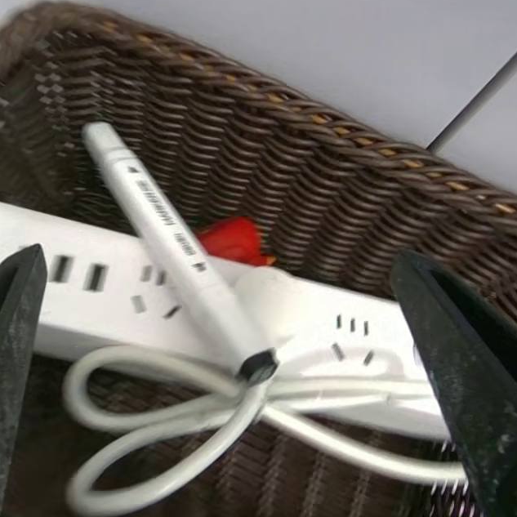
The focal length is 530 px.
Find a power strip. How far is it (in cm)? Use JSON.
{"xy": [336, 329], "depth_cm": 22.2}
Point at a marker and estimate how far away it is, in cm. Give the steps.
Pixel: (227, 327)
Opposite edges: (159, 265), (195, 238)
Size in the image = √((195 - 159)² + (265 - 238)²) = 45 px
Actual size ≈ 1.8 cm
Depth = focal length · actual size / size in the image = 530 · 1.8 / 45 = 21.2 cm
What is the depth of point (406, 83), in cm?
19.3
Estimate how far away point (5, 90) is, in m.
0.218
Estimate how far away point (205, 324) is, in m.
0.204
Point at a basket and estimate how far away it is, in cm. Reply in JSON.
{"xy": [252, 153], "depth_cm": 24.4}
